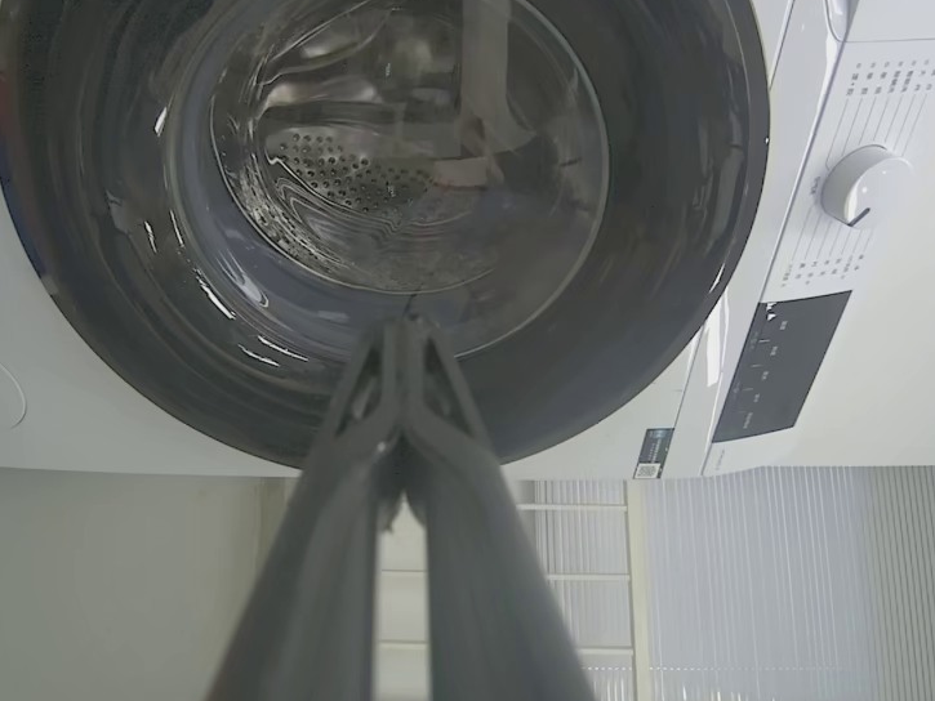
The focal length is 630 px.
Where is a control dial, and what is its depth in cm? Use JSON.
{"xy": [860, 192], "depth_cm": 43.7}
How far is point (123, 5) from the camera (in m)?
0.36
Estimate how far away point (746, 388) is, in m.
0.55
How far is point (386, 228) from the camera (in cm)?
51.0
